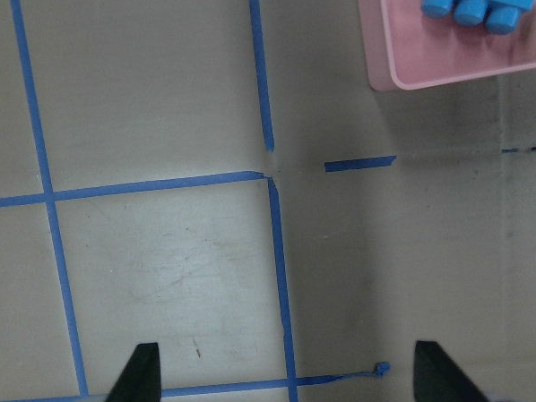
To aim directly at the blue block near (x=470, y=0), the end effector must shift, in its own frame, up.
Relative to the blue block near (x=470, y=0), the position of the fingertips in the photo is lower.
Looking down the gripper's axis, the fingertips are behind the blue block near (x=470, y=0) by 18.8 centimetres.
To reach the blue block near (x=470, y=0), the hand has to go right.
